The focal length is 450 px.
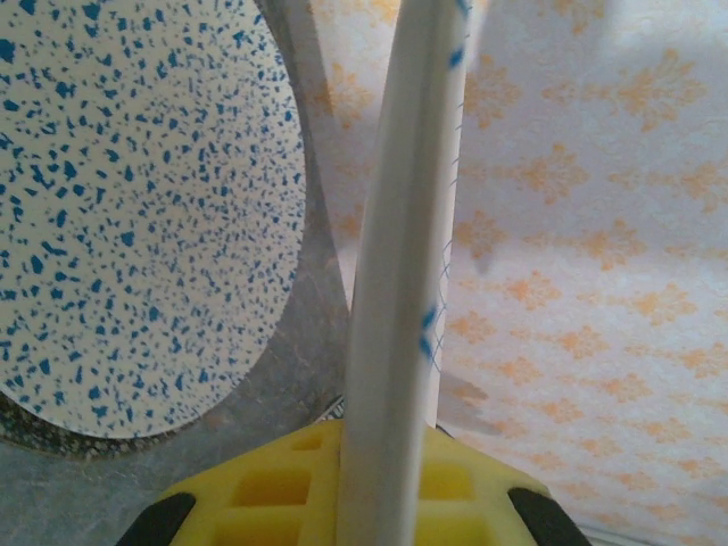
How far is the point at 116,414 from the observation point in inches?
8.11

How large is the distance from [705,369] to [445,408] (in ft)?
1.095

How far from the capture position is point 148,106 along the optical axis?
20.7 centimetres

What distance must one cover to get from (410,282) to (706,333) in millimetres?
528

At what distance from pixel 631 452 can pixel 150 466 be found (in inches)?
24.73

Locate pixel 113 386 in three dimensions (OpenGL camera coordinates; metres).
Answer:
(-0.113, -0.052, -0.205)

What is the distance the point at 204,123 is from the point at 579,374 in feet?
1.677

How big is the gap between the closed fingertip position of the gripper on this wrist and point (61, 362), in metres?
0.149

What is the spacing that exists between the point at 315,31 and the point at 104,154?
0.794ft

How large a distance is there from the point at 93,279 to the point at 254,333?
13.4 cm

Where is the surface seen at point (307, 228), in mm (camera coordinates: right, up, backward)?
(-50, 45, -440)

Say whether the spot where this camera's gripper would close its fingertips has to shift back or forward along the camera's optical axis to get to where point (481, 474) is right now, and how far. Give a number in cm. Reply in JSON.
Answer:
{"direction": "back", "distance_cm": 2.7}

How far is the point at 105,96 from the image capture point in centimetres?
18.5

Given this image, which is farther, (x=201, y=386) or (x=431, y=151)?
(x=201, y=386)

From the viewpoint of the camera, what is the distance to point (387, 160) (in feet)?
0.210

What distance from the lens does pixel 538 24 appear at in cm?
31.8

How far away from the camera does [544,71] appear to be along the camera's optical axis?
13.28 inches

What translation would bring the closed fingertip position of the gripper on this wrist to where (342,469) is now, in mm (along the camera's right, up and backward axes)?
(-3, 9, 34)

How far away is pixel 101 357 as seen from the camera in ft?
0.652

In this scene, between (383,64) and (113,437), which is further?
(383,64)

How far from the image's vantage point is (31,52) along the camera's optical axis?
0.518ft

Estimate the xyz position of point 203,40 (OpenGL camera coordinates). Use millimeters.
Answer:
(-83, 124, -236)

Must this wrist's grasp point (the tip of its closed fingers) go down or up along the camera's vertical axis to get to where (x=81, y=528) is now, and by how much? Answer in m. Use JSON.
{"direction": "down", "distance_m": 0.096}

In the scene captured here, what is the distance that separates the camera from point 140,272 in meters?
0.214

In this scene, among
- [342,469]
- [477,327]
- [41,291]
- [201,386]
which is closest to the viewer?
[342,469]

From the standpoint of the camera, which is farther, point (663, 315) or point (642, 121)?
point (663, 315)

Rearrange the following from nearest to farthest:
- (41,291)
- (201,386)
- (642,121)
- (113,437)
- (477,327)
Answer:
(41,291) < (113,437) < (201,386) < (642,121) < (477,327)
